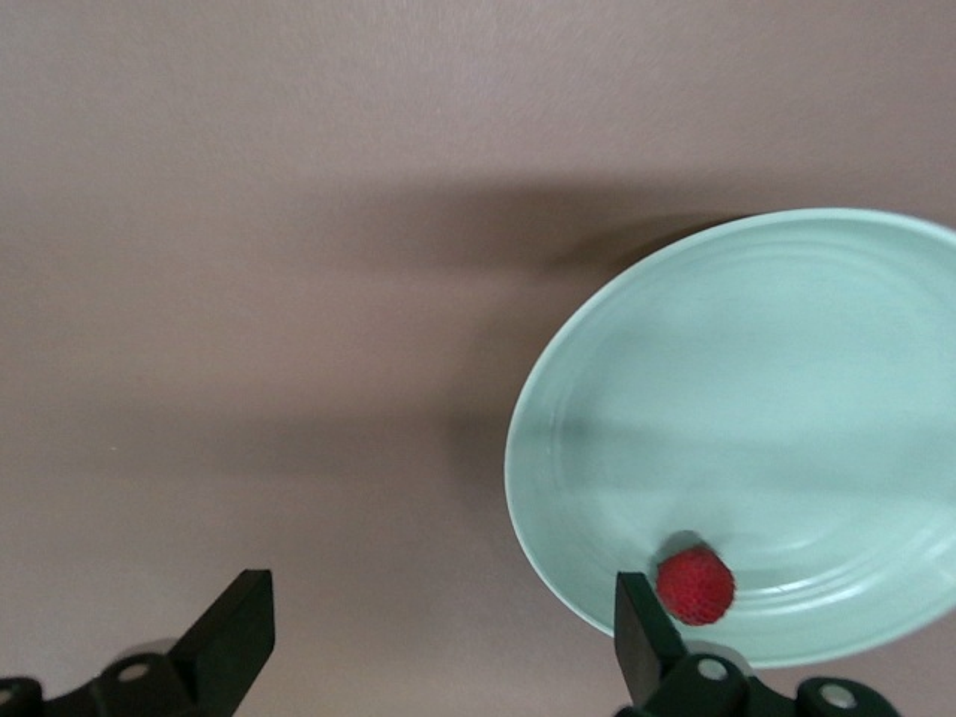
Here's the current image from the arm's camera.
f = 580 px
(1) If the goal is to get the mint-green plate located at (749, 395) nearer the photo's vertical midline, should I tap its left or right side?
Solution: right
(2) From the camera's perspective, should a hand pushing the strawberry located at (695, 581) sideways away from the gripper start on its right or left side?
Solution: left
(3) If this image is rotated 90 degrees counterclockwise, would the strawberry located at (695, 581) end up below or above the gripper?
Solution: above
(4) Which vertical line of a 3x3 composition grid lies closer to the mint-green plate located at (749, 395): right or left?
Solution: right
